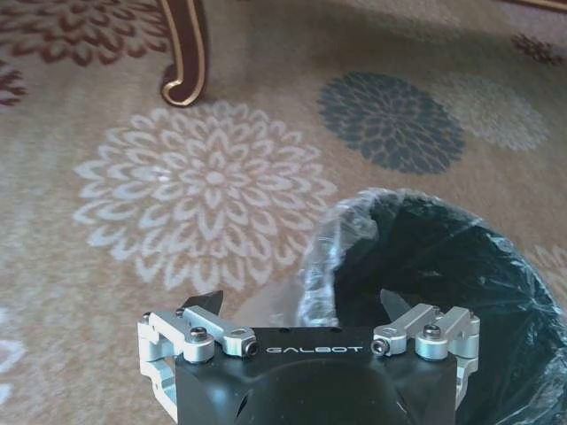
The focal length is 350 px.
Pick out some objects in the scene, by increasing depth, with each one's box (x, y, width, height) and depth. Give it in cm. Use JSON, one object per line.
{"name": "black trash can", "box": [293, 189, 274, 236], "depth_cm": 37.2}
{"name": "brown wooden furniture leg", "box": [160, 0, 47, 107], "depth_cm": 67.5}

